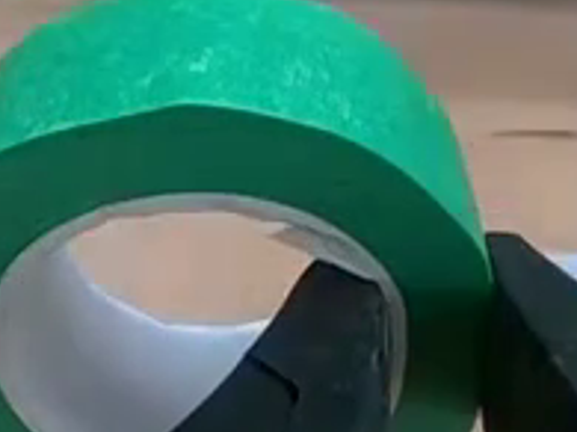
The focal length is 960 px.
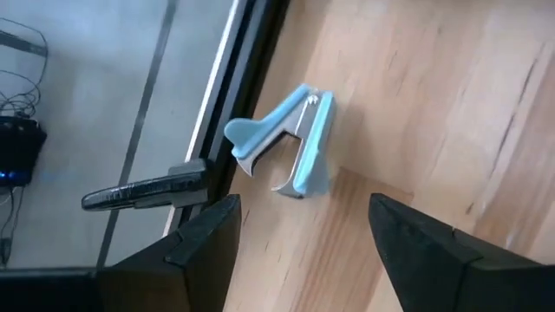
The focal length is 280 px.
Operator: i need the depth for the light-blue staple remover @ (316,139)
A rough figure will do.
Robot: 13 cm.
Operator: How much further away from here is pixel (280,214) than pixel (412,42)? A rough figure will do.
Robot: 3 cm.
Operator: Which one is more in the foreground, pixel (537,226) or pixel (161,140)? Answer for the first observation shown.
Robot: Pixel (161,140).
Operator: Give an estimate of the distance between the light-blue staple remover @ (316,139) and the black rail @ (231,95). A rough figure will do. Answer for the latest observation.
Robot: 6 cm.
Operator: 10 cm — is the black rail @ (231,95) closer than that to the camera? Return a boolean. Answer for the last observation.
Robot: False
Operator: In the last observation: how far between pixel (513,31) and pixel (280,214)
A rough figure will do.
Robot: 13 cm.
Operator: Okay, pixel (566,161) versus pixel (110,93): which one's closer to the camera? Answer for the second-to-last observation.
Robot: Pixel (110,93).
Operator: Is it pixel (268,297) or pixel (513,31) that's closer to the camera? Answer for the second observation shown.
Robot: Pixel (513,31).
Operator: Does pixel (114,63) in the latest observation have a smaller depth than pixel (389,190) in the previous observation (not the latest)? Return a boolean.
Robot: False
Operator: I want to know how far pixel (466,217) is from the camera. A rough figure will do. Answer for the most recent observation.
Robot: 12 cm.
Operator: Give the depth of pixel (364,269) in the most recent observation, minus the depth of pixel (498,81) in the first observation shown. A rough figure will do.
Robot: -6 cm.
